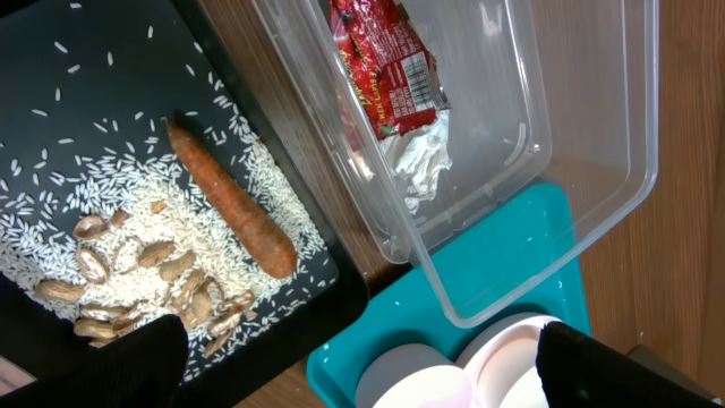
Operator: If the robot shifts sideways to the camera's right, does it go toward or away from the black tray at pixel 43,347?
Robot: away from
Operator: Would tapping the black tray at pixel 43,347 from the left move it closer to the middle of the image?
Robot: yes
